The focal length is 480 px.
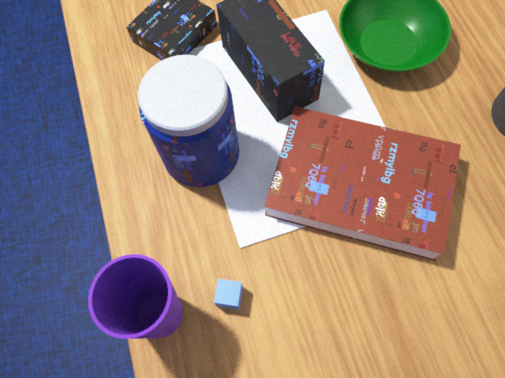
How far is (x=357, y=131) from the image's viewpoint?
529 mm

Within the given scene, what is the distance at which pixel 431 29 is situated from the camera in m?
0.596

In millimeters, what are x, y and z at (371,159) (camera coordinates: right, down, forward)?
(128, -32, 515)

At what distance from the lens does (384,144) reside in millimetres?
522

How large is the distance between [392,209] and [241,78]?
24.6 cm

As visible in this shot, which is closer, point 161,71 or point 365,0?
point 161,71

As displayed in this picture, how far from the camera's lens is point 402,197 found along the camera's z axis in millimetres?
498

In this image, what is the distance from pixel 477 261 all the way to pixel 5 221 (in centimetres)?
113.0

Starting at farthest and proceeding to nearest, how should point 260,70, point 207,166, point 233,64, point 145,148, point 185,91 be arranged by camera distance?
point 233,64 > point 145,148 > point 260,70 > point 207,166 > point 185,91

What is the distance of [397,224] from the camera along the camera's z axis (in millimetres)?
487

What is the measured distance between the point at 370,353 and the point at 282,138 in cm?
25.3

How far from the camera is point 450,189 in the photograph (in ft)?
1.637

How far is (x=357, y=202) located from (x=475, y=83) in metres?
0.232

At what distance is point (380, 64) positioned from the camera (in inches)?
23.37

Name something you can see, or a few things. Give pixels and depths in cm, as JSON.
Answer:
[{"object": "block", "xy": [228, 294], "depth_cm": 47.4}, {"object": "cup", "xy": [134, 299], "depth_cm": 47.4}]

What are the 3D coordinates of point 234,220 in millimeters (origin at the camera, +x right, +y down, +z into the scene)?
(-19, 34, 526)

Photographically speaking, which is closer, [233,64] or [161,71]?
[161,71]

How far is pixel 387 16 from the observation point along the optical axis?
0.619 meters
